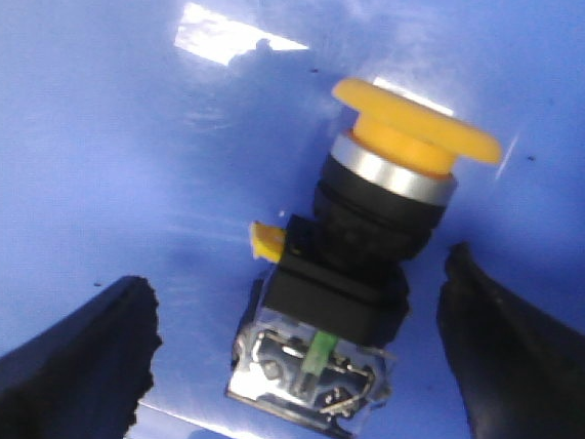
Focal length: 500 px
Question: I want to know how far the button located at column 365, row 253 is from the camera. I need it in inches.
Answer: Its depth is about 4.4 inches.

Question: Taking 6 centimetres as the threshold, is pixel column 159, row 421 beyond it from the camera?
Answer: yes

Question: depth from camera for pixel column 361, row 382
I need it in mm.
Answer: Roughly 121 millimetres.

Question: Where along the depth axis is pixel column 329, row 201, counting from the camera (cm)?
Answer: 11.4 centimetres, roughly.

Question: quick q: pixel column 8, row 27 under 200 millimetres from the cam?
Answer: yes

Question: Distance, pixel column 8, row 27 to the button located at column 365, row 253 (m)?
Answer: roughly 0.108 metres

